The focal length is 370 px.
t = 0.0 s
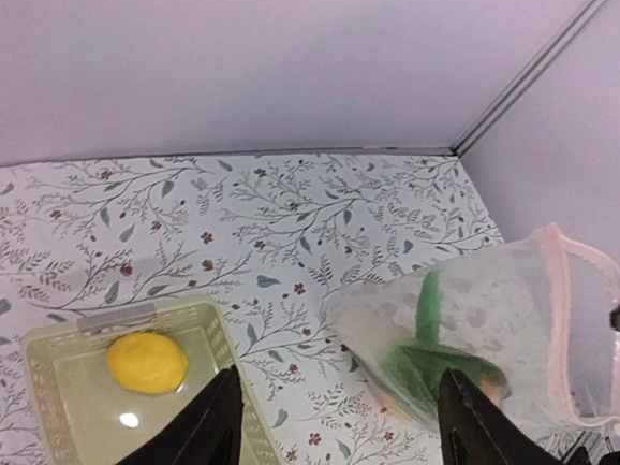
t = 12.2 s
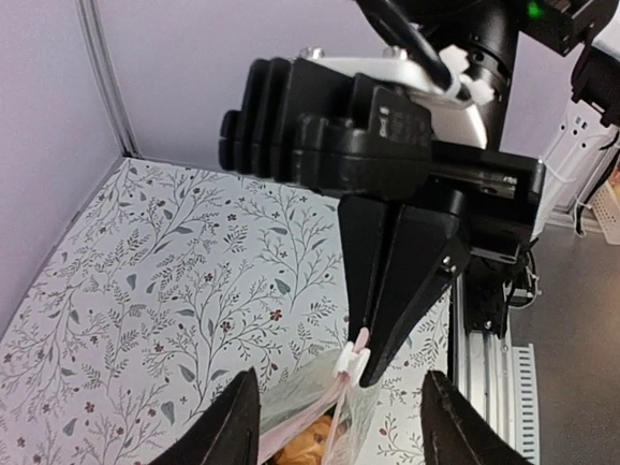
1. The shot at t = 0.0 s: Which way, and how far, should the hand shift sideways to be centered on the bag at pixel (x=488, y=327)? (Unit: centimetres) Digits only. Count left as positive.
-11.4
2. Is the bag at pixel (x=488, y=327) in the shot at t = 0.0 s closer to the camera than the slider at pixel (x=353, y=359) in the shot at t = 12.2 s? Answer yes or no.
No
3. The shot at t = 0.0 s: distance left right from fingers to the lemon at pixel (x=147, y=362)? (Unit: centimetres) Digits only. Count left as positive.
18.9
